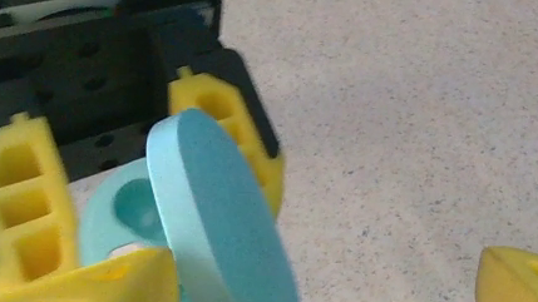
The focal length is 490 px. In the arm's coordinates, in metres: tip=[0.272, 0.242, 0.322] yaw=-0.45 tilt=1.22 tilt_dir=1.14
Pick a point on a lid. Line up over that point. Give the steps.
Lid: at (223, 249)
Spot straight below the gripper: below the picture
Gap right in the picture ≈ -0.021 m
Gap up in the picture ≈ 0.007 m
Picture right, in the arm's axes = (cos(yaw), sin(yaw)) = (cos(-0.45), sin(-0.45)) = (0.900, -0.435)
Picture up, in the arm's axes = (-sin(yaw), cos(yaw)) = (0.435, 0.900)
Move = gap right × picture right + gap up × picture up = -0.021 × (0.900, -0.435) + 0.007 × (0.435, 0.900) = (-0.016, 0.015) m
Goal = tip + move = (0.272, 0.242) + (-0.016, 0.015) = (0.256, 0.257) m
Length of the move = √((-0.016)² + 0.015²) = 0.022 m
Lined up already (within 0.02 m)? 0.022 ≥ 0.02, so no
